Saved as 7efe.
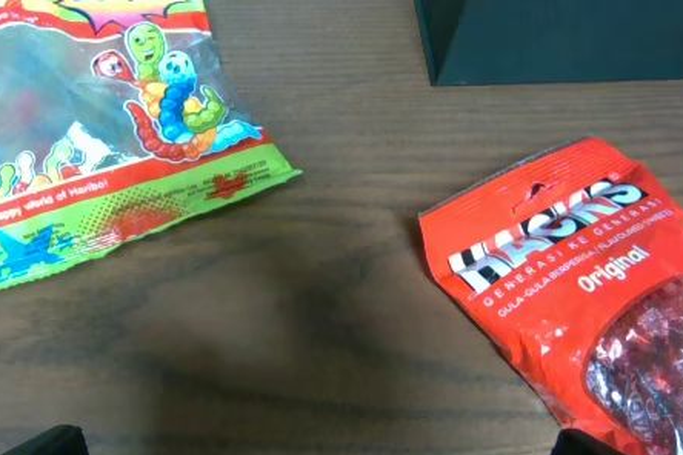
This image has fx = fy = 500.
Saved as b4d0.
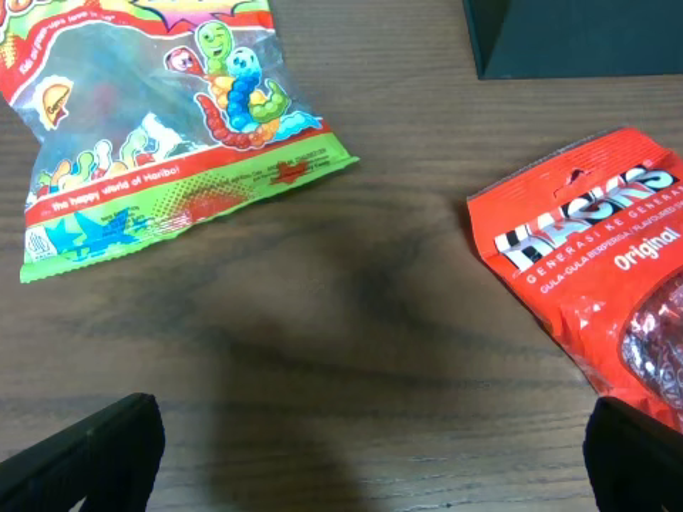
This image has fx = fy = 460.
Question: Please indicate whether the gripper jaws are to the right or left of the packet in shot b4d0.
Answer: left

